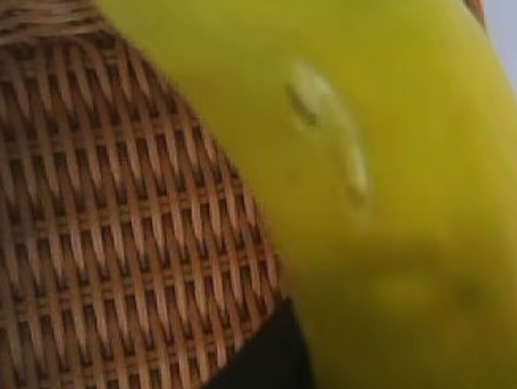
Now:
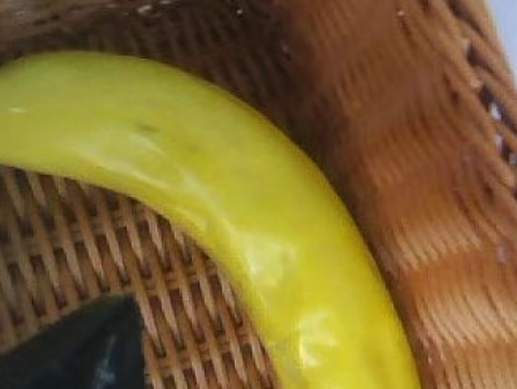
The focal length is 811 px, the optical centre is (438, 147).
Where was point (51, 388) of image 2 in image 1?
on the gripper
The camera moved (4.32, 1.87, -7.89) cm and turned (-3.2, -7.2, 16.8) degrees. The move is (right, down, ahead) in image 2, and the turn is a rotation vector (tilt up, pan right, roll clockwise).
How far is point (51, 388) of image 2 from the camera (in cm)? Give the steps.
Same point in image 1: it moves with the camera, so can't triangulate
Estimated depth: about 9.4 cm
